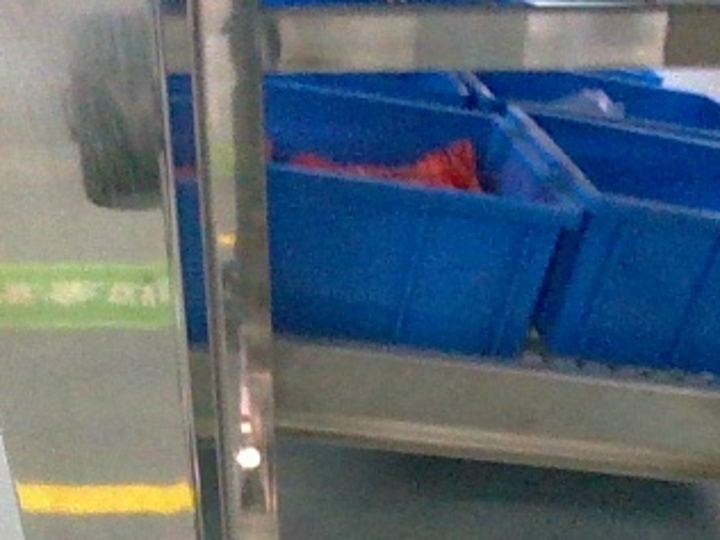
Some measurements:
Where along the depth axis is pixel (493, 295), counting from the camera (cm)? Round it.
Roughly 90 centimetres.

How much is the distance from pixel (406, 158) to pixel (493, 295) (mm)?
Roughly 319 millimetres.

